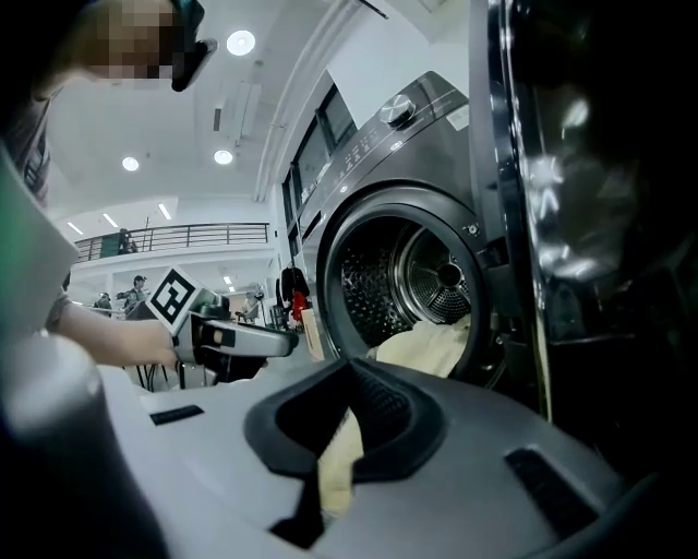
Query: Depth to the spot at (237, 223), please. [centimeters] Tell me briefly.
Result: The spot at (237, 223) lies at roughly 484.0 centimeters from the camera.
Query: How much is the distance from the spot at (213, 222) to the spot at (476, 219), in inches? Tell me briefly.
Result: Between the spot at (213, 222) and the spot at (476, 219), the distance is 255.5 inches.
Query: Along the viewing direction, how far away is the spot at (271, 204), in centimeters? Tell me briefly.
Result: The range from the camera to the spot at (271, 204) is 515.0 centimeters.
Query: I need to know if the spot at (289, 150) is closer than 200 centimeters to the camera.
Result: No.
